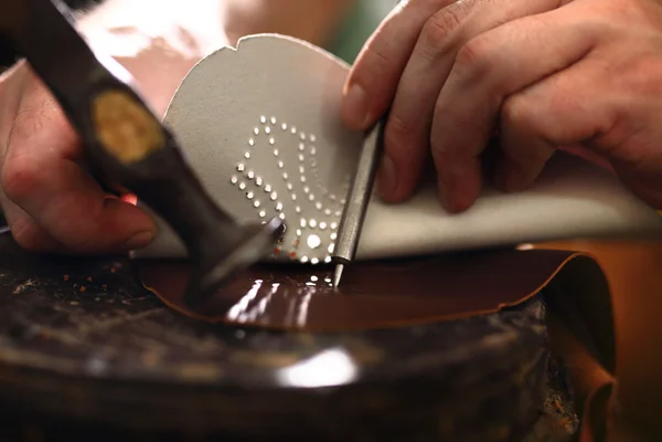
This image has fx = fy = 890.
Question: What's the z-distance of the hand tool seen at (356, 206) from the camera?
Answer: 27.7 centimeters

